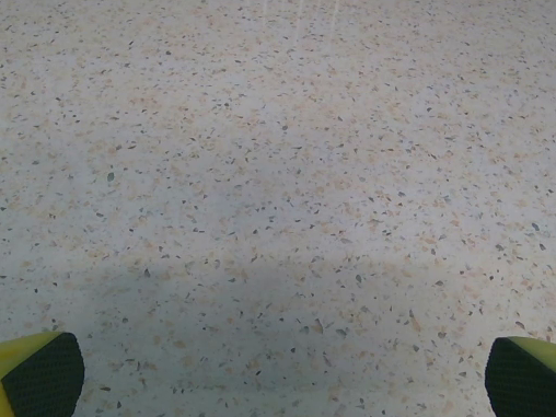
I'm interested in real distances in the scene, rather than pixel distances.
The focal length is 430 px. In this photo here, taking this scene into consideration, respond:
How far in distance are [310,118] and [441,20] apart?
0.168 m

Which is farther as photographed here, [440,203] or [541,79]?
[541,79]

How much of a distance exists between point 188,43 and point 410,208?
0.589ft

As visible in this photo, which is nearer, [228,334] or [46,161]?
[228,334]

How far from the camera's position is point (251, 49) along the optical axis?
11.03 inches

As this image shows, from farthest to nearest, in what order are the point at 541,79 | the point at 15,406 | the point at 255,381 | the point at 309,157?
the point at 541,79 > the point at 309,157 > the point at 255,381 > the point at 15,406

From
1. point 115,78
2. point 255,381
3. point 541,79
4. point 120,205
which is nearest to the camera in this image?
point 255,381

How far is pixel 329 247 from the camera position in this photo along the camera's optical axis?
19.4 centimetres

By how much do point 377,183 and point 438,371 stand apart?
3.70 inches

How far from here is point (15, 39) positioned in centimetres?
26.5

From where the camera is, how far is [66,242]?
0.601 ft

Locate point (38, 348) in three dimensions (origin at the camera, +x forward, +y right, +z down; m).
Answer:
(0.081, -0.046, 0.027)

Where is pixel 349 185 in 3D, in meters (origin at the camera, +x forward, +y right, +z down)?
(0.217, 0.036, -0.012)

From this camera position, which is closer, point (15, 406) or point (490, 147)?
point (15, 406)

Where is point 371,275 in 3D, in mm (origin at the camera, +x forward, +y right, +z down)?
(188, 41, 29)

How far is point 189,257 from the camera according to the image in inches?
7.27

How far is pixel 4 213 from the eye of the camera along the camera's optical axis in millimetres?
189

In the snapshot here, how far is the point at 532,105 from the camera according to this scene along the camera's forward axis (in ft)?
0.891

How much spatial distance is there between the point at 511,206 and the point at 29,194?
237mm

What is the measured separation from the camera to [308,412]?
152 millimetres

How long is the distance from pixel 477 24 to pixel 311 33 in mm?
138

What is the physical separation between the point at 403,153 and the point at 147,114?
0.470ft

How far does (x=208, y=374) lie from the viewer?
0.156m
